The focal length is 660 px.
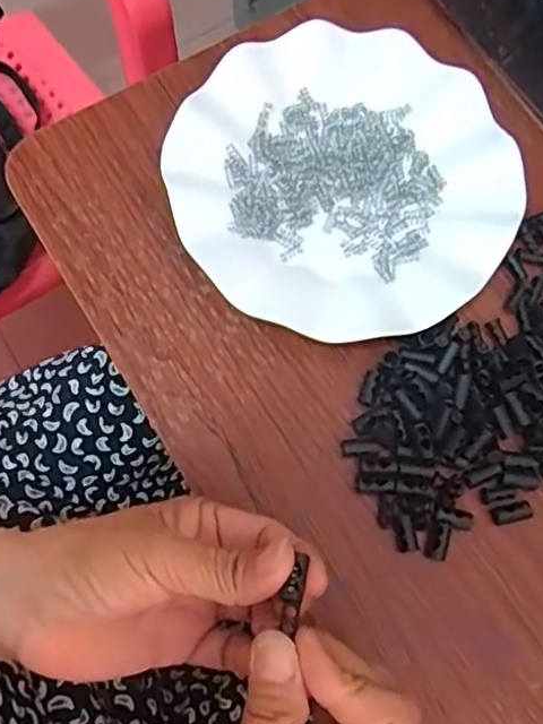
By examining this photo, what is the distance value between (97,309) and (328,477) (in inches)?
6.04

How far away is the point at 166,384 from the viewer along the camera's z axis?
13.67 inches

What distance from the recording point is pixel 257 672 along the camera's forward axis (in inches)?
9.17

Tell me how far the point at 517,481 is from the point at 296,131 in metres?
0.23

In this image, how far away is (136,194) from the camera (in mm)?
375

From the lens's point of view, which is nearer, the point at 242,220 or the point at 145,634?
the point at 145,634

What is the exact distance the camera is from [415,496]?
331mm

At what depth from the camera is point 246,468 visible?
337 mm

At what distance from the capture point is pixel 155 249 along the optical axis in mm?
370

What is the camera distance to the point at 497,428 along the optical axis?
33.8cm

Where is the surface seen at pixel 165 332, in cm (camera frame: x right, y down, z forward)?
(-5.8, -1.6, 35.6)

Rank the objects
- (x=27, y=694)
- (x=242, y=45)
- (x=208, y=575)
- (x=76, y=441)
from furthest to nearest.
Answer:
(x=76, y=441) > (x=242, y=45) > (x=27, y=694) > (x=208, y=575)

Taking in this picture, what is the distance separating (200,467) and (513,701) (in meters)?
0.19

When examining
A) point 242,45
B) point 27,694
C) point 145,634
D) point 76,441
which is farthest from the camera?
point 76,441

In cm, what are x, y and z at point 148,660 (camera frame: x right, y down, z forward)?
(-5.4, 13.0, 28.2)

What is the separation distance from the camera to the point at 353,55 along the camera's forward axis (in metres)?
0.39

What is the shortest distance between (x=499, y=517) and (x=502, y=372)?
0.07m

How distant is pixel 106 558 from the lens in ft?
0.81

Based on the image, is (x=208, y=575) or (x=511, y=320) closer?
(x=208, y=575)

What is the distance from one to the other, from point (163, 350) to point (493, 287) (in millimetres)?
187

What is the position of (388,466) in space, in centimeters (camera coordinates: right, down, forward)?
(5.9, 5.3, 33.2)

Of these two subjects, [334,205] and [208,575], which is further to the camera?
[334,205]

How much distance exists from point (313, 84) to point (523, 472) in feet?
0.81
